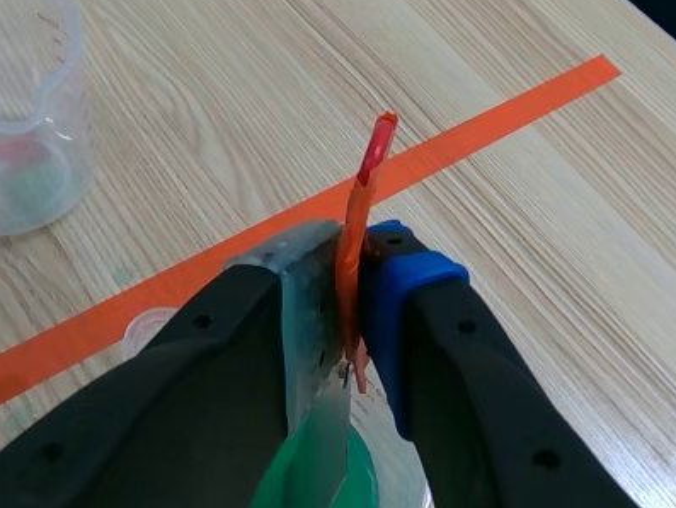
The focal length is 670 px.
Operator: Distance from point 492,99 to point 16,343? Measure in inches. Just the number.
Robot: 10.7
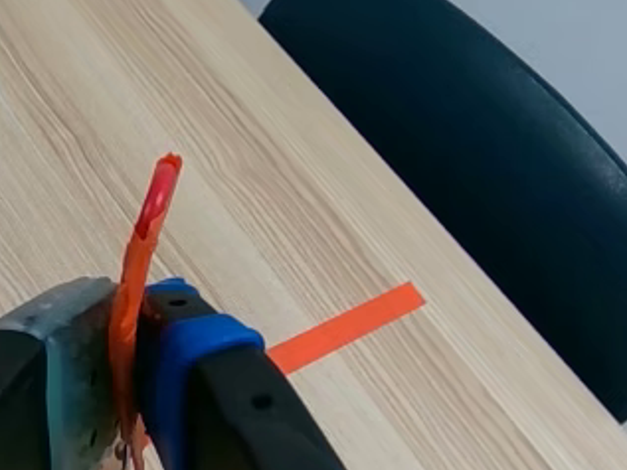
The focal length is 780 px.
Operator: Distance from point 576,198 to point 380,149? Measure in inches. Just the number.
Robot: 6.1
